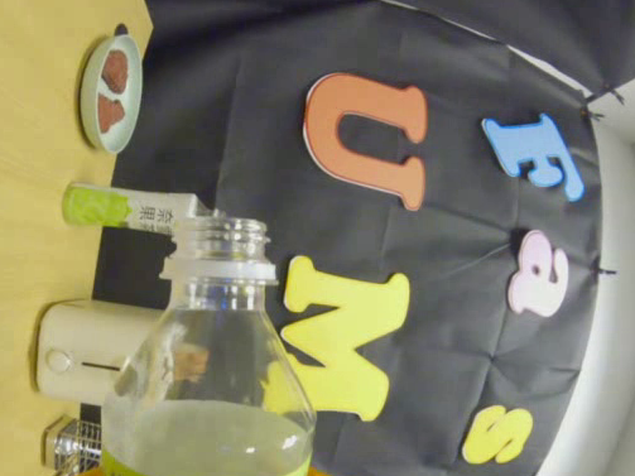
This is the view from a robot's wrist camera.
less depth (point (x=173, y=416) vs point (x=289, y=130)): point (x=173, y=416)
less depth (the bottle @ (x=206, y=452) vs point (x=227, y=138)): the bottle @ (x=206, y=452)
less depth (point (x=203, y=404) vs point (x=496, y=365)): point (x=203, y=404)
